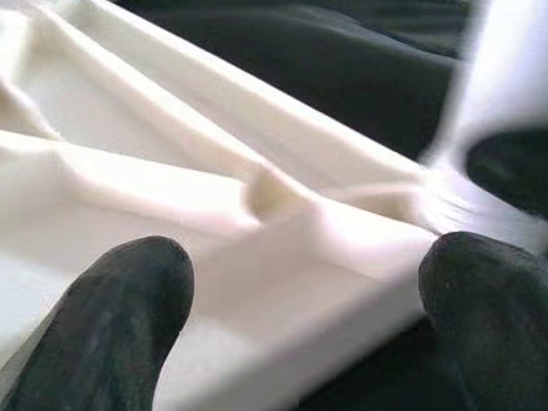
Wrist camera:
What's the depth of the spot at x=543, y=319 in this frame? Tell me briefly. The depth of the spot at x=543, y=319 is 6.5 centimeters.
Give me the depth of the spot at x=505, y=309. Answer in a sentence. The distance between the camera and the spot at x=505, y=309 comes out to 7.2 centimeters.
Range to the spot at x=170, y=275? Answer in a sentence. From the lens, the spot at x=170, y=275 is about 8.9 centimeters away.
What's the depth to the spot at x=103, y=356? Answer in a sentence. From the viewpoint of this photo, the spot at x=103, y=356 is 6.1 centimeters away.
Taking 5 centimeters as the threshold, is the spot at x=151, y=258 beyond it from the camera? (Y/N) Y
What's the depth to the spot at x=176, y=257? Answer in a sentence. In this image, the depth of the spot at x=176, y=257 is roughly 9.5 centimeters.
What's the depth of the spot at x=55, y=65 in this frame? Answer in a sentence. The distance between the lens and the spot at x=55, y=65 is 33.4 centimeters.
